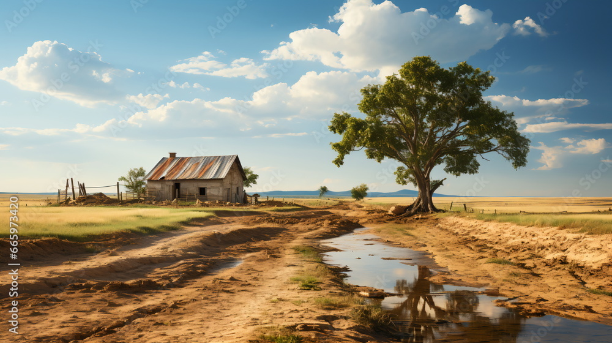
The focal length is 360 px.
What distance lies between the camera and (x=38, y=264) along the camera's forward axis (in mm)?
10234

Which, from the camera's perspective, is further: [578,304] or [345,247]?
[345,247]

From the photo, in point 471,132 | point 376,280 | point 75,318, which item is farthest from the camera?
point 471,132

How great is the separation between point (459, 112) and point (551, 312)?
27936 mm

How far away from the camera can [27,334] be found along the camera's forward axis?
5527mm

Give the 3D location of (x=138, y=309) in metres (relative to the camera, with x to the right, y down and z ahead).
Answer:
(-3.26, 2.67, 7.00)

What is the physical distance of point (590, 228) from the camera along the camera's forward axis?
1327cm

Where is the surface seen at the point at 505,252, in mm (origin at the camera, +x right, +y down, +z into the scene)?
(8444, 3401, 15219)

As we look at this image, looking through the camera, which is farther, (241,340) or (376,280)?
(376,280)

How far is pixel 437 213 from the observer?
3250cm

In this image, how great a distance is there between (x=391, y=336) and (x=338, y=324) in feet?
2.96

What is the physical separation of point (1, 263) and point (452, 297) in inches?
470

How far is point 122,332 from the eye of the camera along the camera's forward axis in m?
5.72

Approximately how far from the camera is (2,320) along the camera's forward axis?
19.9ft

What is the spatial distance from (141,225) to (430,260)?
14.2m

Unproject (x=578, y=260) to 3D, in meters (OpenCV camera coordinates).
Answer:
(8.95, 2.92, 11.83)

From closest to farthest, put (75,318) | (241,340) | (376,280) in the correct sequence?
1. (241,340)
2. (75,318)
3. (376,280)

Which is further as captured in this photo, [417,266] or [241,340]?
[417,266]

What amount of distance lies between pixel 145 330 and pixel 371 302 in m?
4.64

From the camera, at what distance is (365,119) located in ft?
113

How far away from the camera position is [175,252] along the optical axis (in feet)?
43.8

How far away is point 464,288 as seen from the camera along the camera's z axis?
947 centimetres

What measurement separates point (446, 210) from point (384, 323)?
31.7 m
